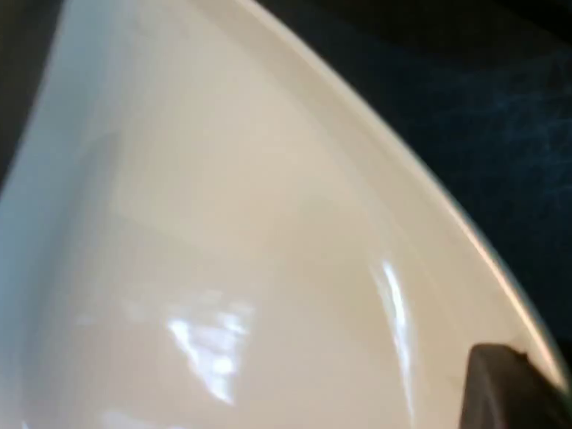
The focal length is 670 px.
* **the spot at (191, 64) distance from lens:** 23.2 centimeters
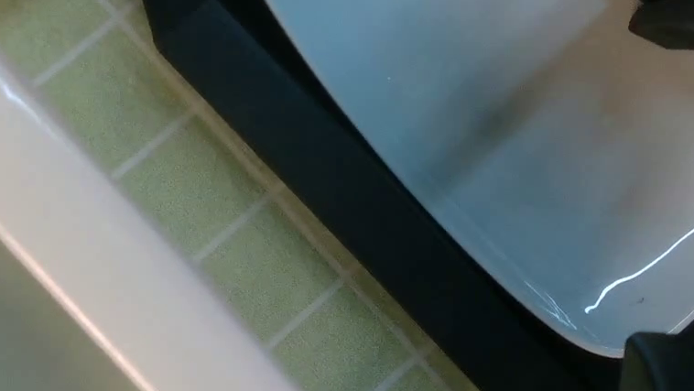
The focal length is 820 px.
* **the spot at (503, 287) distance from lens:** 29.3 centimeters
